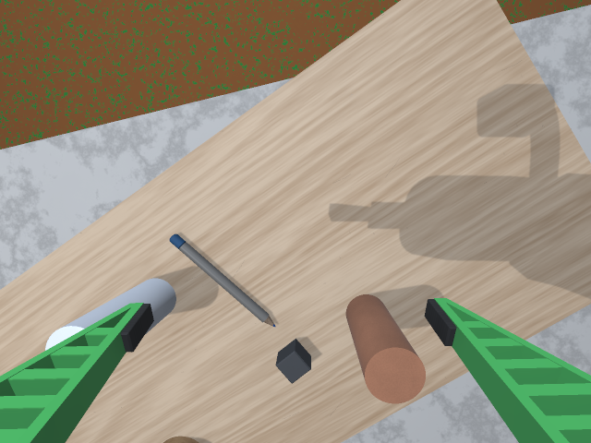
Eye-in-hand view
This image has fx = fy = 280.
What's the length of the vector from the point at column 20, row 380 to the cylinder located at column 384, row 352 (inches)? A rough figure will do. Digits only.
6
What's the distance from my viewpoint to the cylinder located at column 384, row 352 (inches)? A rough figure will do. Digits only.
6
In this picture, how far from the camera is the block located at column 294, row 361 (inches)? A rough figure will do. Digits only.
9
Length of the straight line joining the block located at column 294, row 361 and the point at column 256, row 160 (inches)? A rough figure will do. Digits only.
7
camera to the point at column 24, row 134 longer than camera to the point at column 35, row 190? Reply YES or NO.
YES
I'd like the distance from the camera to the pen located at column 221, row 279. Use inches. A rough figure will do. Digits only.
9
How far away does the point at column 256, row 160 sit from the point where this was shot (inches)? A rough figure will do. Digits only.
9
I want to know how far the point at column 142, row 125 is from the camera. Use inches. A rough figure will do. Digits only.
9
